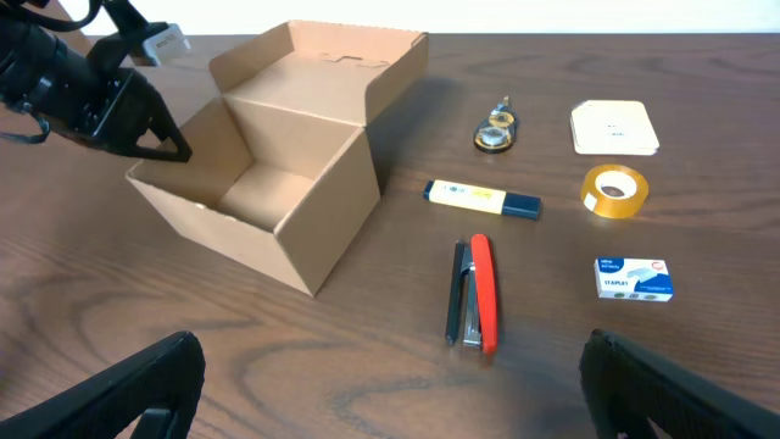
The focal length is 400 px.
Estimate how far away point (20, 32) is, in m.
0.270
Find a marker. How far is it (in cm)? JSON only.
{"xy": [496, 201], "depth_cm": 38.9}
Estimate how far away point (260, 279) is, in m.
0.395
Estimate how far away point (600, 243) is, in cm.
35.9
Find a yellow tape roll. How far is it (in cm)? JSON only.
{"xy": [616, 189], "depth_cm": 37.5}
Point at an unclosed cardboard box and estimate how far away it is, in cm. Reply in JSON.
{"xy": [269, 199], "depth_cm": 46.2}
